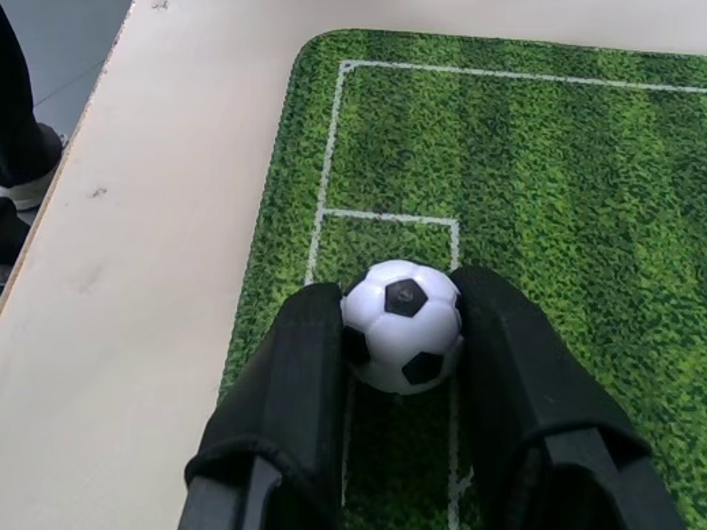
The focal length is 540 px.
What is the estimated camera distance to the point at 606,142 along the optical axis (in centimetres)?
12.4

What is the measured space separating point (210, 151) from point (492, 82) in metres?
0.071

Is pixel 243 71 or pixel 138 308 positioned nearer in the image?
pixel 138 308

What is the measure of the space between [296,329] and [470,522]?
4.2 cm

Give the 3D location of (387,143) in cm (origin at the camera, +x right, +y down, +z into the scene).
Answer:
(0.8, -2.8, 12.4)

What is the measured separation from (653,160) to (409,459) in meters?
0.089

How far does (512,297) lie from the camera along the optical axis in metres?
0.080

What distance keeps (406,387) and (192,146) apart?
7.7 cm

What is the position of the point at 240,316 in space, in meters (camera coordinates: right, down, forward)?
(-0.021, 0.010, 0.103)

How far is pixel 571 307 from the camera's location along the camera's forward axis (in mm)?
104

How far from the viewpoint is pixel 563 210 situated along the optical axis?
0.115m

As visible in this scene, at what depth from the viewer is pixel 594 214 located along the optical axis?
0.115 m

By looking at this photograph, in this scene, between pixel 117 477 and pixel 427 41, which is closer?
pixel 117 477

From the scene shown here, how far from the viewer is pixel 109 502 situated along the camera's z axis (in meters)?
0.089

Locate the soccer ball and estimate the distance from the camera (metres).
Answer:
(403, 324), 0.080 metres

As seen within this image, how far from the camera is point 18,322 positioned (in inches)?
4.11

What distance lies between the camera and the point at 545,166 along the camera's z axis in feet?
0.397

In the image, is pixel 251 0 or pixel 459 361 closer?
pixel 459 361
